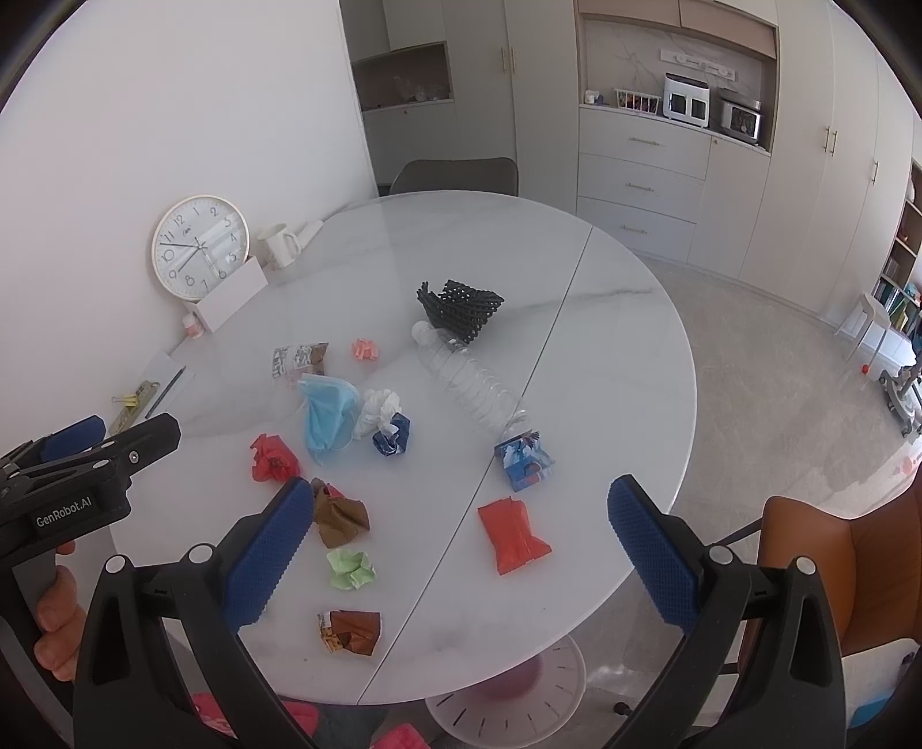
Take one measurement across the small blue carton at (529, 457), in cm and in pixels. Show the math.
Actual size ≈ 5.0 cm
Edges: (504, 470), (544, 450)
Size in pixels = √((544 - 504)² + (470 - 450)²) = 45 px
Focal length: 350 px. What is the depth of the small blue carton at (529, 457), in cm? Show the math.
Depth = focal length × actual size / size in pixels = 350 × 5.0 / 45 = 38.9 cm
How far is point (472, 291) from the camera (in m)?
0.534
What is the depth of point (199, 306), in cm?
60.5
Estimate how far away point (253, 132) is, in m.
0.637
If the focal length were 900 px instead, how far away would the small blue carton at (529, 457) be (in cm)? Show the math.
Depth = focal length × actual size / size in pixels = 900 × 5.0 / 45 = 100.0 cm
